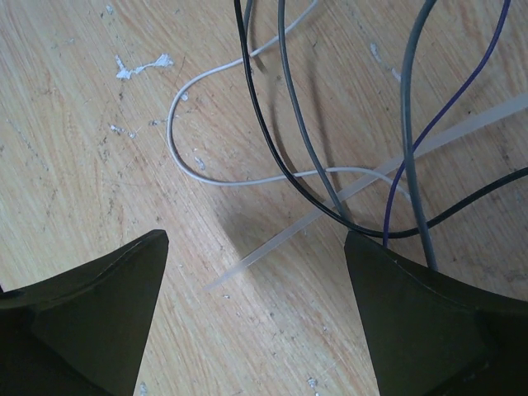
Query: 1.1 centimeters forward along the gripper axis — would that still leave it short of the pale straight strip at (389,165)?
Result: yes
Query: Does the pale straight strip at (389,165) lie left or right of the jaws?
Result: right
